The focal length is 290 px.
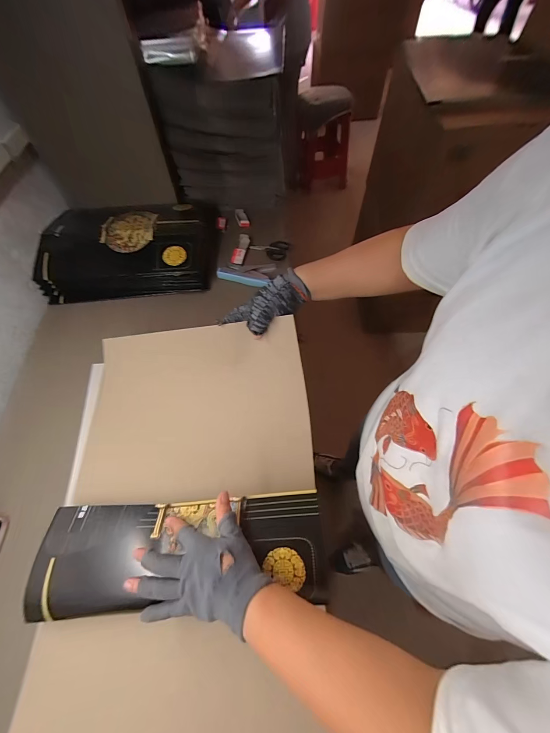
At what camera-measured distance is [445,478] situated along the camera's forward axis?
239 millimetres

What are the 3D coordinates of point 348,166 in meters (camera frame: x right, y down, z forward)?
(0.512, -1.396, 2.033)

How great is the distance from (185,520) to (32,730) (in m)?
0.28

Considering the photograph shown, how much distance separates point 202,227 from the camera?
2.472ft

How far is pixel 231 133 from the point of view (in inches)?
28.89

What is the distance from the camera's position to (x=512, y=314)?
204 millimetres

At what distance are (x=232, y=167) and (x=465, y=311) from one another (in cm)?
77.7

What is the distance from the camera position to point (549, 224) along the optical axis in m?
0.20

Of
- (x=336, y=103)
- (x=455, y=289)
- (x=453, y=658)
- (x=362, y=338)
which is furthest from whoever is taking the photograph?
(x=336, y=103)

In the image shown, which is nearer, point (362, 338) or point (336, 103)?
point (362, 338)

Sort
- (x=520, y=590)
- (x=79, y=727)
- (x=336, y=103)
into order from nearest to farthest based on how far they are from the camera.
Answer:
(x=520, y=590) → (x=79, y=727) → (x=336, y=103)

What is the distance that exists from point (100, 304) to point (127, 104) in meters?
0.45

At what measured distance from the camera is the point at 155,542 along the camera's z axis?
409 millimetres

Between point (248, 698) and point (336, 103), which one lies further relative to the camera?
point (336, 103)

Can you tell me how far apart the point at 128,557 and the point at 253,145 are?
0.90m

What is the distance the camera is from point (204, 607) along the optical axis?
1.072ft

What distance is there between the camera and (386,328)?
1416 mm

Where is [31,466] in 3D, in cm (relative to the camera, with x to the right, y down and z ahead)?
(-47.7, 19.5, 57.1)

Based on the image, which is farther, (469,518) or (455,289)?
(455,289)

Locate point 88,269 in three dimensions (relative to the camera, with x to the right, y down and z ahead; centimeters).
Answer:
(-44.3, -23.1, 69.1)

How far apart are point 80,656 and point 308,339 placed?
1210 mm

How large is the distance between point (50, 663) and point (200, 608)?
0.27 meters

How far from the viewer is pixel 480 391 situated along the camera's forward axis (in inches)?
8.35
